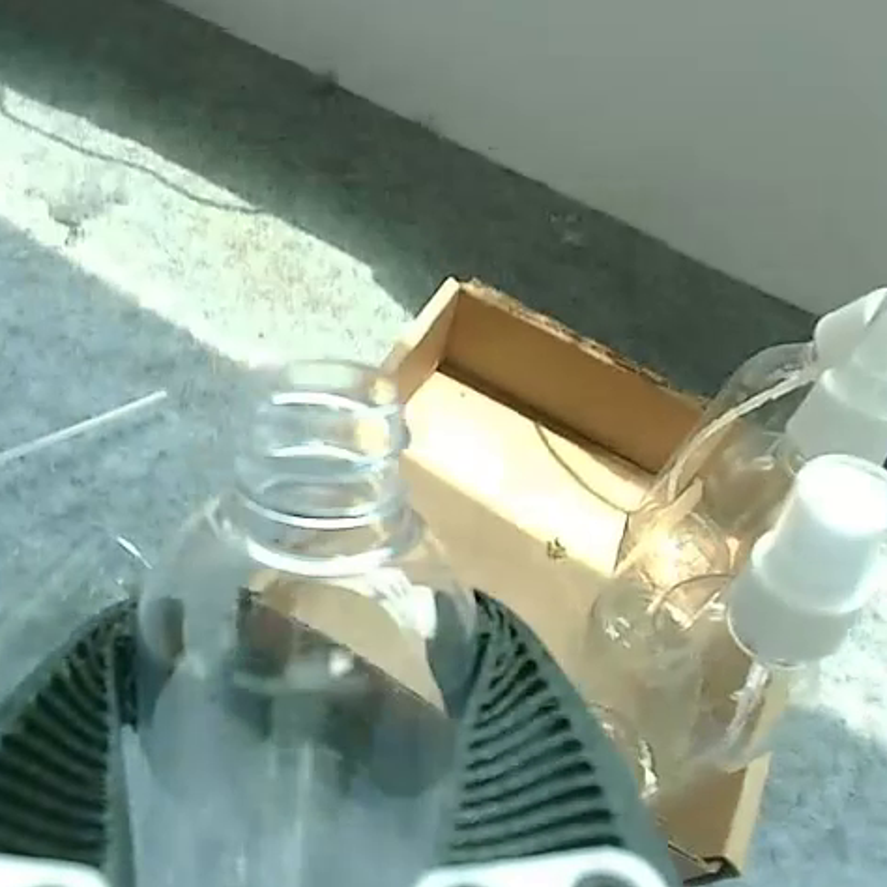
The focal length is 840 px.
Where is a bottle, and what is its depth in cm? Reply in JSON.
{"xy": [305, 616], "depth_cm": 10.8}
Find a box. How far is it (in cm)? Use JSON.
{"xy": [543, 431], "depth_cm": 33.7}
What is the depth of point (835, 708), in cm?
28.8
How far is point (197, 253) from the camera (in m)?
0.368
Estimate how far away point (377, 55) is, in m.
0.438
